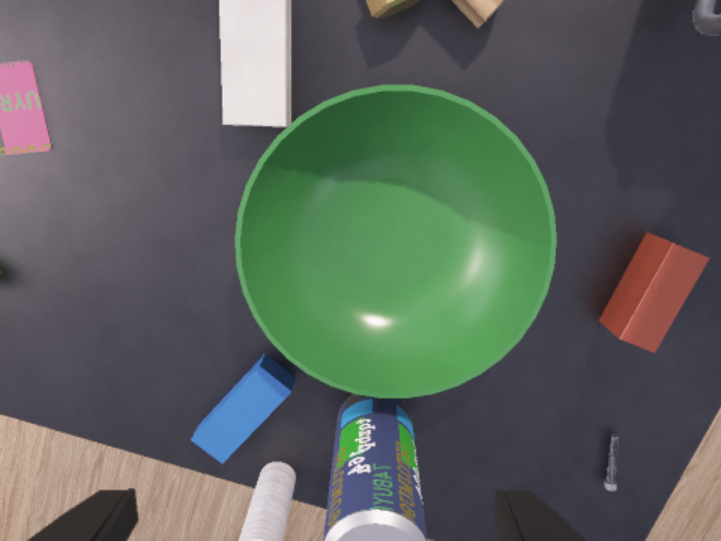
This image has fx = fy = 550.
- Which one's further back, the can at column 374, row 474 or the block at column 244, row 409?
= block
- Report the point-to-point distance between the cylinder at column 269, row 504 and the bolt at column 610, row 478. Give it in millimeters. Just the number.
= 245
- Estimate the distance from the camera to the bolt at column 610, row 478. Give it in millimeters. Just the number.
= 399
